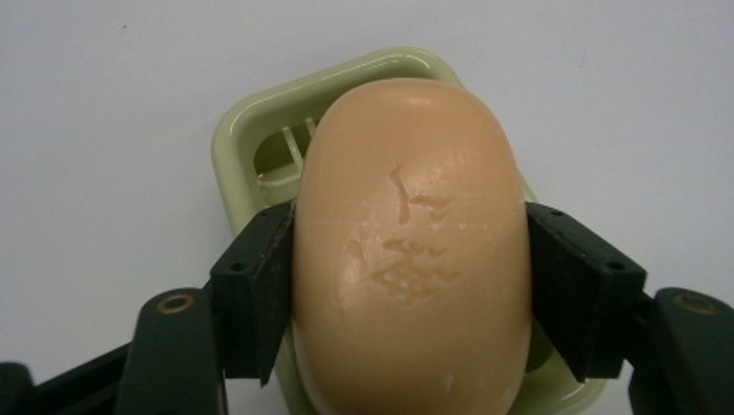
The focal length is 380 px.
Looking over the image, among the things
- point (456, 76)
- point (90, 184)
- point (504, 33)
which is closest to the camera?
point (456, 76)

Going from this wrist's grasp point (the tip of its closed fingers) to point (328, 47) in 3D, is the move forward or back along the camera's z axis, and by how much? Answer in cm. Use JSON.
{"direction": "forward", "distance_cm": 5.8}

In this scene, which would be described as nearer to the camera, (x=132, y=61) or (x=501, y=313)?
(x=501, y=313)

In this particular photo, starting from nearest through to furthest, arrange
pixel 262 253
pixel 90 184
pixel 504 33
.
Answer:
1. pixel 262 253
2. pixel 90 184
3. pixel 504 33

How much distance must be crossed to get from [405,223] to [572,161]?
10.5 centimetres

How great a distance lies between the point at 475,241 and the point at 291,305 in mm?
43

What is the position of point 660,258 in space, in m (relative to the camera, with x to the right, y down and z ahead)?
(0.105, 0.018, 0.133)

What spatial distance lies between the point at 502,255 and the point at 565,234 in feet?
0.047

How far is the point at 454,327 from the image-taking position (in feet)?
0.237

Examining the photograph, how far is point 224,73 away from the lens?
16.8cm

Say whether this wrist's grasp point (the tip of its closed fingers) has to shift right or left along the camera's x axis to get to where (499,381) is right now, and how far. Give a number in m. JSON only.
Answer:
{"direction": "right", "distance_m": 0.017}

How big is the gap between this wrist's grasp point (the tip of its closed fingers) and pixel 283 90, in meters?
0.060

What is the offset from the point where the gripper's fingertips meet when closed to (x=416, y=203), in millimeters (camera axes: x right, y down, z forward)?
(0, -8, -37)

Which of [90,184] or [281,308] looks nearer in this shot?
[281,308]

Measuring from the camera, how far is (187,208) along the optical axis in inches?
5.74

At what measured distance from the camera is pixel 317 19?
0.583 feet

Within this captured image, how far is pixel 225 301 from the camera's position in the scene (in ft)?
0.219

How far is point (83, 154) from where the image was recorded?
0.156 meters

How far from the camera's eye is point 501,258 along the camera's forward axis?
7.7 centimetres

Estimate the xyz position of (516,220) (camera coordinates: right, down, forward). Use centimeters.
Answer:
(3.3, 0.3, 8.2)

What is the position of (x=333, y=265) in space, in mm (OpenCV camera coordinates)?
(-7, 12, 76)

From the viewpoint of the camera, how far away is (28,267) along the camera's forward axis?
0.139 metres

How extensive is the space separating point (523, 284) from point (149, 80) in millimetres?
175

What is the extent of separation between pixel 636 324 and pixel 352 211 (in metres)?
0.056

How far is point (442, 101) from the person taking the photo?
0.087 meters

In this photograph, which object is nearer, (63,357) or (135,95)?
(63,357)

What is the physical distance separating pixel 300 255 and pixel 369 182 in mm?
22
